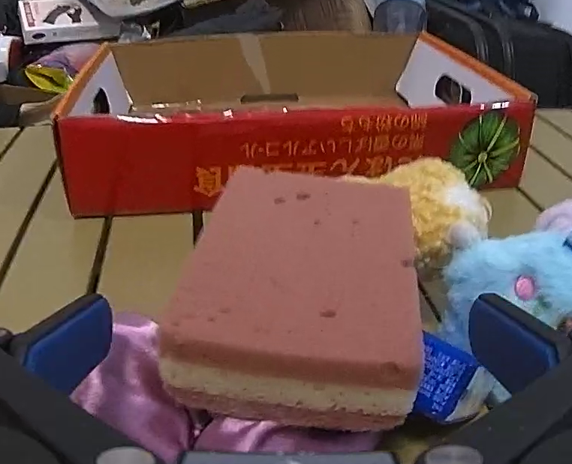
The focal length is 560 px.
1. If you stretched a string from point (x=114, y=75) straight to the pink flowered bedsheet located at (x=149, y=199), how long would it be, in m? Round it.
no pink flowered bedsheet in view
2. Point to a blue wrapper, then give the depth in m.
(x=443, y=372), 0.18 meters
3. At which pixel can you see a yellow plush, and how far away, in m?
(x=447, y=207), 0.23 meters
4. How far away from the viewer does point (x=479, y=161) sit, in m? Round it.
around 0.38 meters
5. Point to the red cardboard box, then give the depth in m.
(x=296, y=147), 0.35 meters
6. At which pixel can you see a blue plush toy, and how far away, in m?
(x=552, y=282), 0.18 meters
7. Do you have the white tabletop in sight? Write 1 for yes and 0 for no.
0
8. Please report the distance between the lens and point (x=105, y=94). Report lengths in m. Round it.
around 0.46 meters
